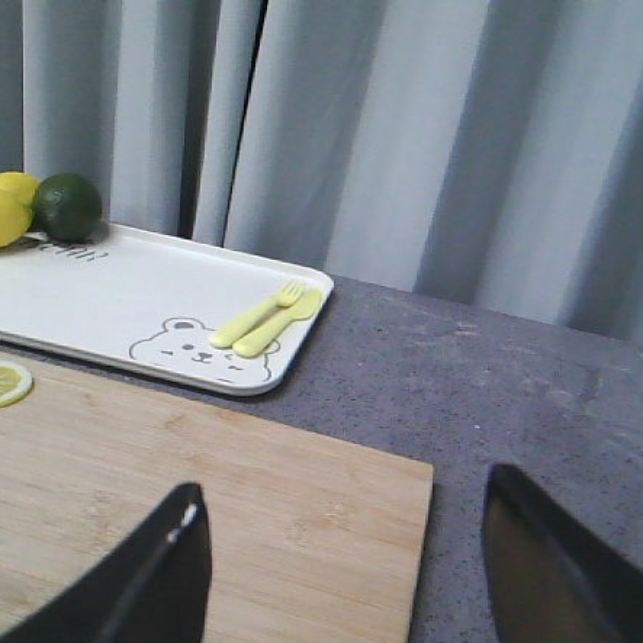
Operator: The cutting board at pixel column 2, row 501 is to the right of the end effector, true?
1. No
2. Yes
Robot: 1. No
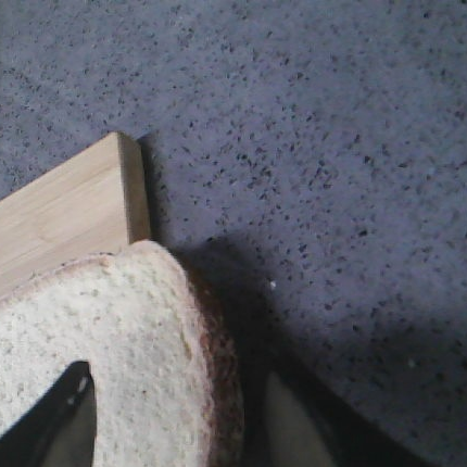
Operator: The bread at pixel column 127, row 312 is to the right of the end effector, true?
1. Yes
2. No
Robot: 2. No
